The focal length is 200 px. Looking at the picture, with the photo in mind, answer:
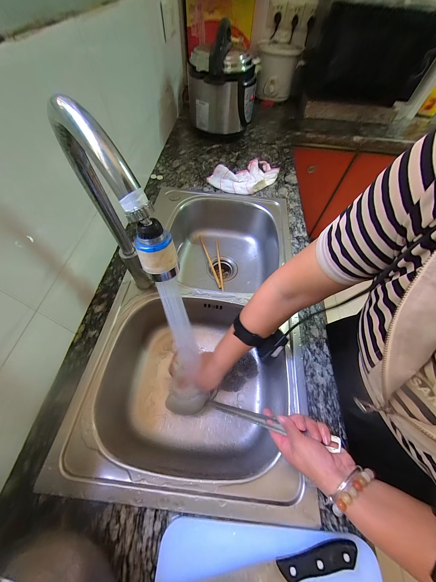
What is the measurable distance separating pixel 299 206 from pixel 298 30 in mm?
916

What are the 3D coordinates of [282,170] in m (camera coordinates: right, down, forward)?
(0.242, -0.449, 0.756)

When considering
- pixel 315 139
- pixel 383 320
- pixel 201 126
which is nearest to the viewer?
pixel 383 320

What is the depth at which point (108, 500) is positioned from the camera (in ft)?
0.97

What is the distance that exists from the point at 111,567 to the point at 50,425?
21.1 centimetres

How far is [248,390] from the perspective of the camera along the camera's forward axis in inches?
20.01

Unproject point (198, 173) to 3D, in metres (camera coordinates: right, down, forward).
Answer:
(-0.072, -0.425, 0.732)

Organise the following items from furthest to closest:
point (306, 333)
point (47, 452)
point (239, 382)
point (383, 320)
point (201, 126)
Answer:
point (201, 126)
point (239, 382)
point (306, 333)
point (47, 452)
point (383, 320)

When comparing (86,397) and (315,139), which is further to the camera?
(315,139)

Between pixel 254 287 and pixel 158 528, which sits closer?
pixel 158 528

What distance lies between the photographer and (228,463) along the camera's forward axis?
1.282ft

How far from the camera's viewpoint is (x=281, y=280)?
30.9 cm

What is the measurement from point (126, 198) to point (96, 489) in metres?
0.41

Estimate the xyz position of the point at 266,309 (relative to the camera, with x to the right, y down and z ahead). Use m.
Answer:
(0.082, 0.031, 0.338)

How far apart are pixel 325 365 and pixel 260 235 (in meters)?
0.48

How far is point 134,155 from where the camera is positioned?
1.00 meters

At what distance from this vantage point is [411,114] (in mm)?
974

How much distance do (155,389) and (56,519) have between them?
24.5 cm

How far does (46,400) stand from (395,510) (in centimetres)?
51.2

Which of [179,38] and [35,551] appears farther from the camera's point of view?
[179,38]

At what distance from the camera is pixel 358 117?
1002 millimetres

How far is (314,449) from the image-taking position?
0.903ft

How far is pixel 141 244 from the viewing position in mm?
196
